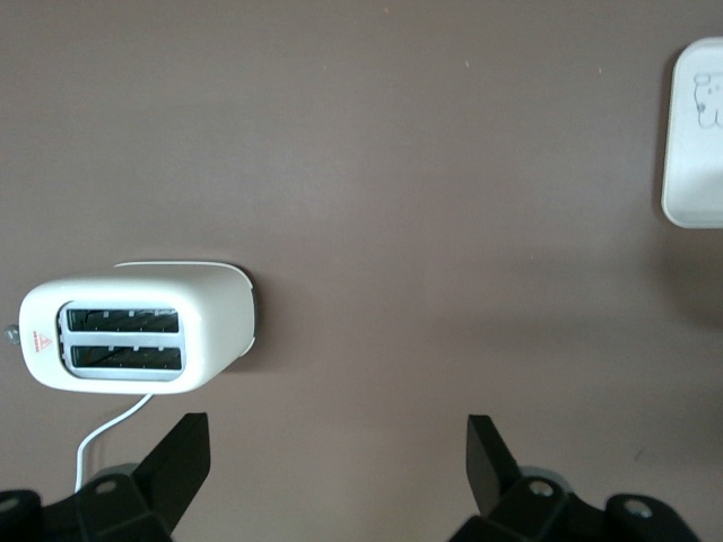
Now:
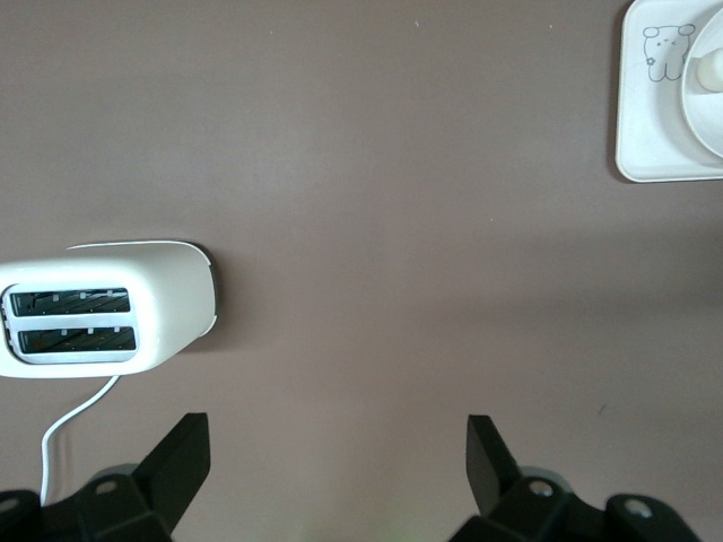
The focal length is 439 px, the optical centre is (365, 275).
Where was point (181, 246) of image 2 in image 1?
[226, 269]
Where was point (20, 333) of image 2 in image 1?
[73, 348]
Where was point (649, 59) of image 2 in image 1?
[699, 105]
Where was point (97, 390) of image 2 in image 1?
[134, 404]
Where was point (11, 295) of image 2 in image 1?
[68, 311]
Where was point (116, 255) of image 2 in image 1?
[168, 277]
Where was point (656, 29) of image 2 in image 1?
[708, 77]
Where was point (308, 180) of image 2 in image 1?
[353, 210]
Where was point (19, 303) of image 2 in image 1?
[74, 318]
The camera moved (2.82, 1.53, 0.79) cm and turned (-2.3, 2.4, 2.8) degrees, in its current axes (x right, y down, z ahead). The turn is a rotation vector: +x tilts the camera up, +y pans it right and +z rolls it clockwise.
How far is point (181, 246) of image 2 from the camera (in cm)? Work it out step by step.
Same point in image 1: (226, 269)
Lens distortion: small
With the camera's turn undone = (226, 269) rotated by (2.3, -2.4, -2.8) degrees = (205, 259)
Shift in x = 205 - 181 = 24 px
Pixels from centre = 205 - 365 = -160 px
Depth = (focal length * move right - pixels from centre * move ahead) / shift = (439 * 2.82 - (-160) * 0.79) / 24 = (1237.98 - (-126.4)) / 24 = 1364.38 / 24 = 56.8 cm
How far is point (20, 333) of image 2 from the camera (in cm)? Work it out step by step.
Same point in image 1: (73, 348)
Lens distortion: small
With the camera's turn undone = (73, 348) rotated by (2.3, -2.4, -2.8) degrees = (51, 347)
Shift in x = 51 - 20 = 31 px
Pixels from centre = 51 - 365 = -314 px
Depth = (focal length * move right - pixels from centre * move ahead) / shift = (439 * 2.82 - (-314) * 0.79) / 31 = (1237.98 - (-248.06)) / 31 = 1486.04 / 31 = 47.9 cm
